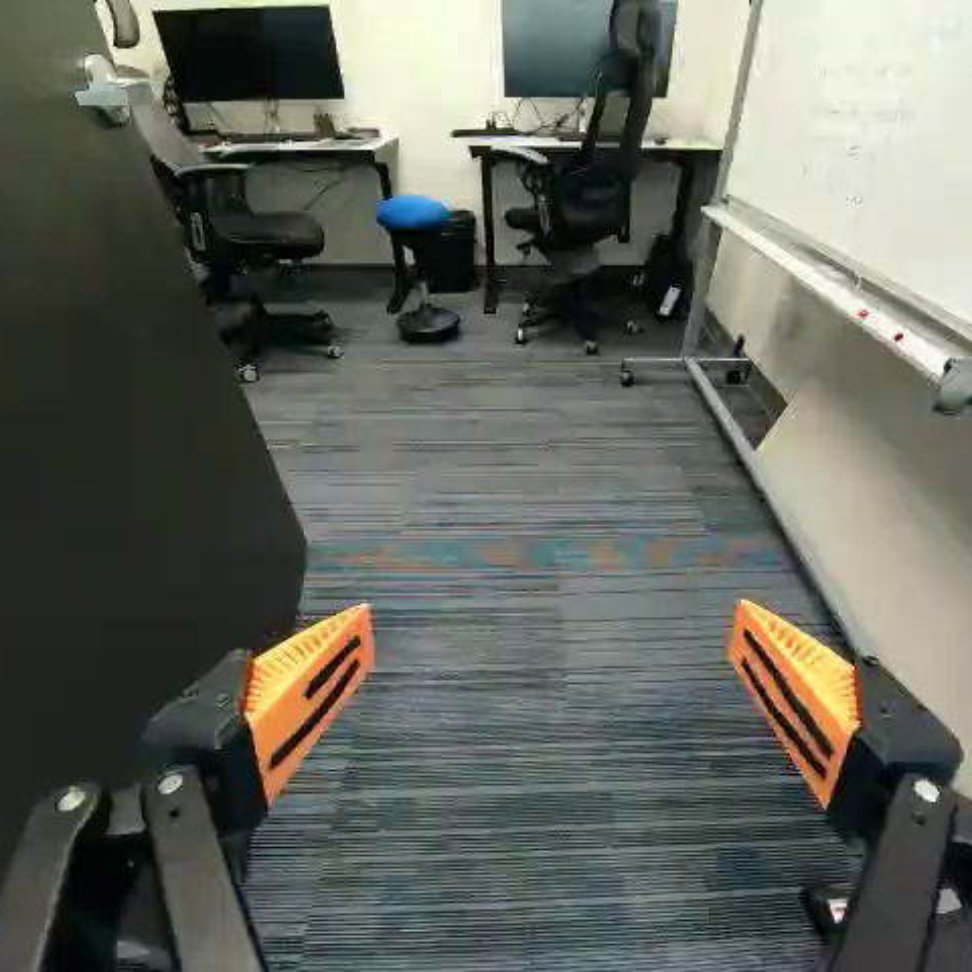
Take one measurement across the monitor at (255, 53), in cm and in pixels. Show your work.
True size ≈ 80.8 cm
Opposite edges: (167, 55), (337, 52)
Size in the image = √((337 - 167)² + (55 - 52)²) = 170 px
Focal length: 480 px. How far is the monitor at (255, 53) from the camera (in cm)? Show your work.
Depth = focal length × true size / size in the image = 480 × 80.8 / 170 = 228.1 cm
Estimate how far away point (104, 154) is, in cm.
61.1
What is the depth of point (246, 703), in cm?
12.3
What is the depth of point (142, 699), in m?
0.585
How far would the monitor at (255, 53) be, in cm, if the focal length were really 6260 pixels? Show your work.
Depth = focal length × true size / size in the image = 6260 × 80.8 / 170 = 2975.3 cm
